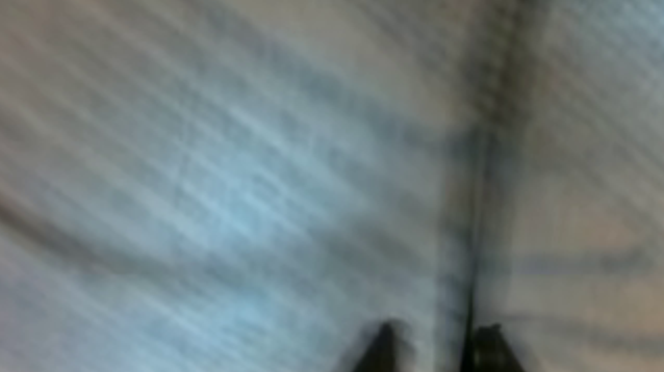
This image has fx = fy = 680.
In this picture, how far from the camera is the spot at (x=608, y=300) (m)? 0.133 meters
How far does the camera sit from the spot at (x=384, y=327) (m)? 0.147 meters
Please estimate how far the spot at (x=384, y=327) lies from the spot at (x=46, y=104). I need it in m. 0.080 meters
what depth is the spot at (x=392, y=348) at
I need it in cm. 14.9 centimeters
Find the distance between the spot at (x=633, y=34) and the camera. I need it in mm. 109 millimeters
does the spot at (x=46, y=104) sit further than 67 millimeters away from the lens yes
